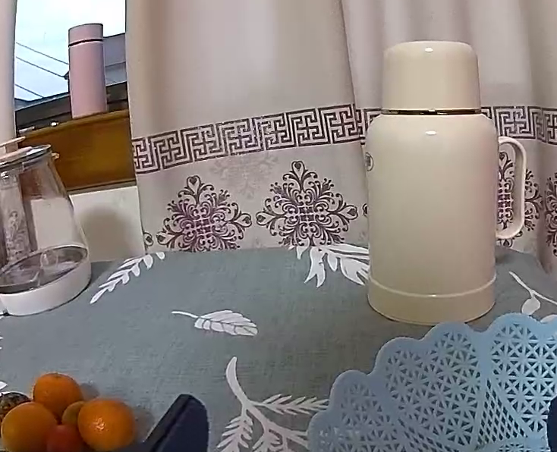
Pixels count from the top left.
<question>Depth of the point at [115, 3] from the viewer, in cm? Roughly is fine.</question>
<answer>75 centimetres</answer>
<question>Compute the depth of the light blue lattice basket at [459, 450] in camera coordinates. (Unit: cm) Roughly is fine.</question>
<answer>23 centimetres</answer>
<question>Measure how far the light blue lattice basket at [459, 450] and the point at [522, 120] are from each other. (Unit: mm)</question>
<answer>520 millimetres</answer>
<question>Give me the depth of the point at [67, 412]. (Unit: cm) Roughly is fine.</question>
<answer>28 centimetres</answer>
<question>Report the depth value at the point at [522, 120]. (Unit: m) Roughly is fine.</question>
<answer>0.59 metres</answer>
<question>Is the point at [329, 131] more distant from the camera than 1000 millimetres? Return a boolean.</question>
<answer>False</answer>
